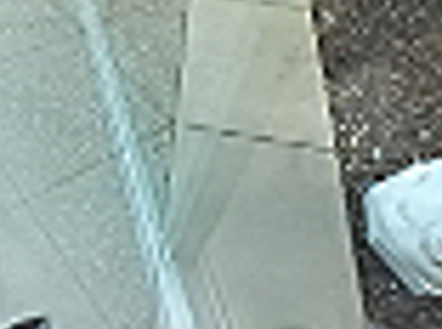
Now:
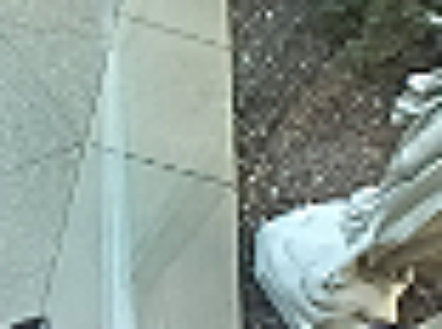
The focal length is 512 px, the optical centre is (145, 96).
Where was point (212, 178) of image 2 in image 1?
[308, 145]
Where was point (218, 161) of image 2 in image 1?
[314, 127]
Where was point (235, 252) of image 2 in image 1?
[343, 219]
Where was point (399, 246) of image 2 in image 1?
out of view
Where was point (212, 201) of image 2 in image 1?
[313, 169]
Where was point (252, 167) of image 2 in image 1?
[349, 129]
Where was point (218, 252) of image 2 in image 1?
[326, 220]
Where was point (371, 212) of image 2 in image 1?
out of view
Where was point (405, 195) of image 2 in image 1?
out of view
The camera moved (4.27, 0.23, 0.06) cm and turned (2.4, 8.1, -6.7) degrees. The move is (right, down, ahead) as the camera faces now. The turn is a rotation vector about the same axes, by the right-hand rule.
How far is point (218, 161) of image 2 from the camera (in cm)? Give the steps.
Same point in image 1: (314, 127)
Lens distortion: small
Corrected for the turn = (314, 127) rotated by (-2.4, -8.1, 6.7) degrees = (232, 162)
Parallax in x = 232 - 218 = 14 px
Pixels from centre = 232 - 145 = 87 px
Depth = (focal length * move right - pixels from centre * move ahead) / parallax = (512 * 4.27 - 87 * 0.06) / 14 = (2186.24 - 5.22) / 14 = 2181.02 / 14 = 155.8 cm
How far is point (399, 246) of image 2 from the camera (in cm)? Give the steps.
Same point in image 1: out of view, so can't triangulate
Estimated depth: about 110.2 cm
